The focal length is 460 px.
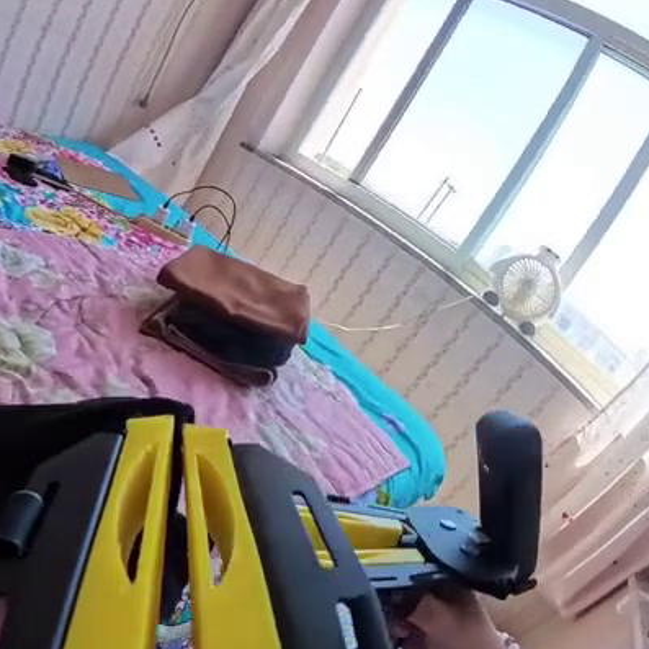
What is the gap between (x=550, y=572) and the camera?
139.0 cm

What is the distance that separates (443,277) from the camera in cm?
186.1

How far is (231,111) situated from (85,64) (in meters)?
0.744

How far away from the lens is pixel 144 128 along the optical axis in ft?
6.748

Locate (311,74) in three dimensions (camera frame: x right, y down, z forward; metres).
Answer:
(0.000, -1.283, 2.257)

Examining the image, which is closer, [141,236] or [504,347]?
[141,236]

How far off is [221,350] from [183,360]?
0.074m

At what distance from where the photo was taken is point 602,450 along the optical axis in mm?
1425

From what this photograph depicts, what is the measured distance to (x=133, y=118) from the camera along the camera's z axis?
7.053ft

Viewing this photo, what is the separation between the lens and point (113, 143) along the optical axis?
2122 mm

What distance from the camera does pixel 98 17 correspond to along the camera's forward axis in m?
1.698

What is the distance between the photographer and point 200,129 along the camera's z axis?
7.267ft

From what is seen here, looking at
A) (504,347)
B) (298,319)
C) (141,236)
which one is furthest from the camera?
(504,347)

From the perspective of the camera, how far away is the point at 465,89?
205.0cm

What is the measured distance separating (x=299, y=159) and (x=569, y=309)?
144.4 cm

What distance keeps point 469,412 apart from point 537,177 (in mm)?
1018

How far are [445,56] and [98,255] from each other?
193.6cm

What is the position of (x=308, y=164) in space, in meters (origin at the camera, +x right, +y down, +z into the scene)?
(-0.054, -0.818, 2.348)

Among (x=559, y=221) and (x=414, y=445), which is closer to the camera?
(x=414, y=445)

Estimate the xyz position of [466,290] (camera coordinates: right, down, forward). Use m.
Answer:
(0.552, -0.142, 1.801)

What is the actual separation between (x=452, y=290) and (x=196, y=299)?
123.1cm

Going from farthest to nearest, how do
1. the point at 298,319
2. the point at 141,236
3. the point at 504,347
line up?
the point at 504,347 > the point at 141,236 > the point at 298,319
